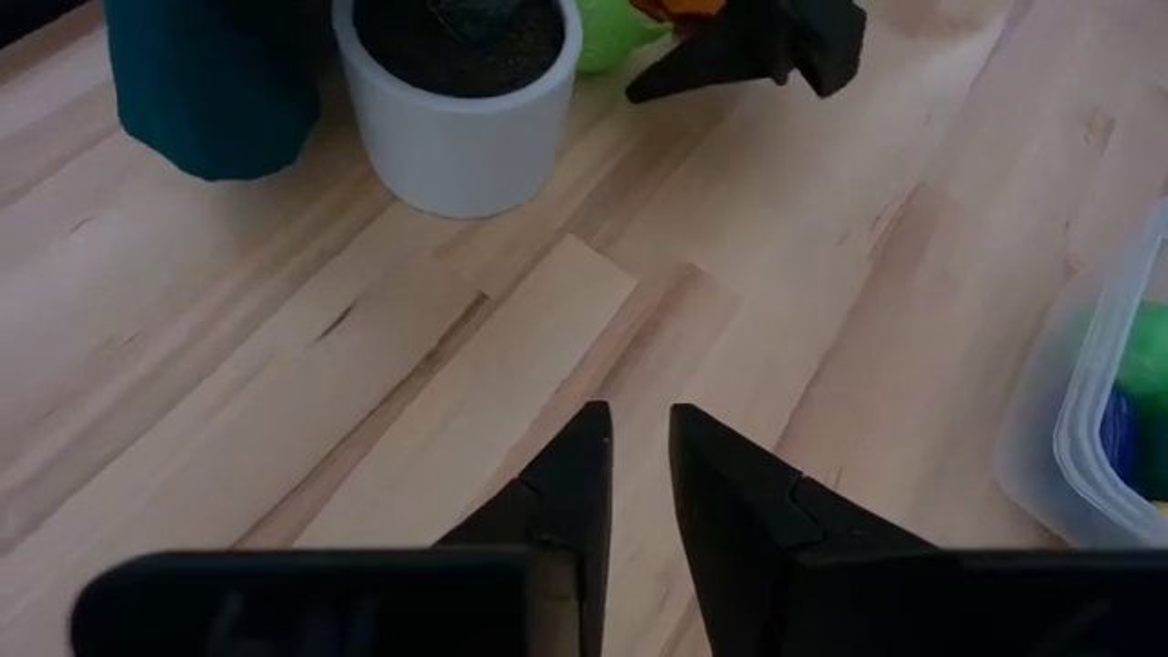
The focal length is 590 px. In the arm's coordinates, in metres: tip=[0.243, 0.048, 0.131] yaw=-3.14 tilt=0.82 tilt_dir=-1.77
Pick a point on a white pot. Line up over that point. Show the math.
White pot: pixel (460, 148)
Spot straight below the gripper: (541, 534)
Gap right in the picture ~ -0.045 m
Gap up in the picture ~ 0.134 m
Picture right, in the arm's axes = (cos(yaw), sin(yaw)) = (cos(-3.14), sin(-3.14)) = (-1.000, -0.002)
Picture up, in the arm's axes = (-sin(yaw), cos(yaw)) = (0.002, -1.000)
Move = gap right * picture right + gap up * picture up = -0.045 * (-1.000, -0.002) + 0.134 * (0.002, -1.000) = (0.045, -0.134) m
Target = tip + move = (0.243, 0.048) + (0.045, -0.134) = (0.288, -0.086) m
Length of the move = sqrt(0.045**2 + (-0.134)**2) = 0.141 m
Lined up before moving (within 0.02 m)? 0.141 >= 0.02, so no
